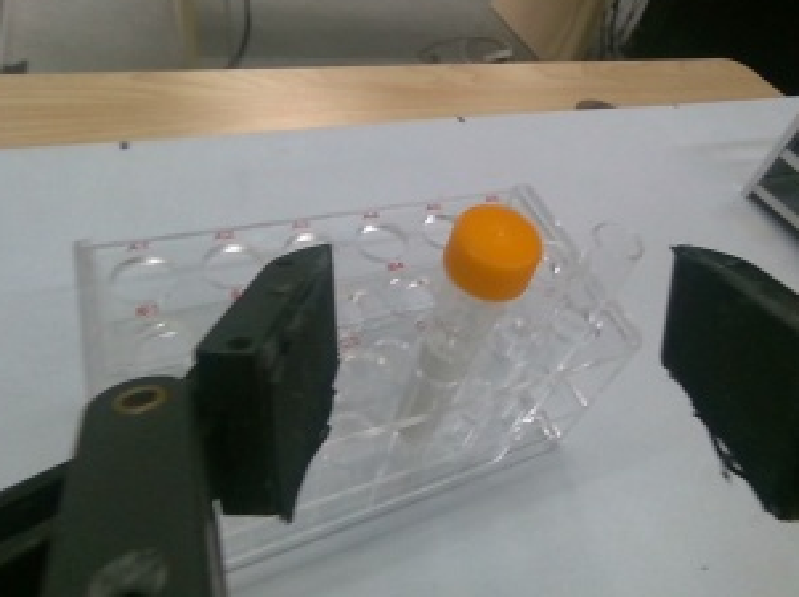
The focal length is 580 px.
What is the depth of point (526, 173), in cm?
35.7
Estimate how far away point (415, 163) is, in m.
0.339
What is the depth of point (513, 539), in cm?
20.6
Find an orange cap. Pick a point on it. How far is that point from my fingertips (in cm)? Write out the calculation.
Where the fingertips would meet: pixel (494, 289), depth ≈ 11.2 cm
Orange cap: pixel (492, 253), depth ≈ 12.5 cm
Forward = object depth − fingertip depth = 12.5 − 11.2 = 1.3 cm
Right of the fingertips ≈ 0.1 cm
Down from the fingertips ≈ -0.7 cm
Straight-line distance = √(forward² + right² + down²) = √(1.3² + 0.1² + (-0.7)²) = 1.5 cm
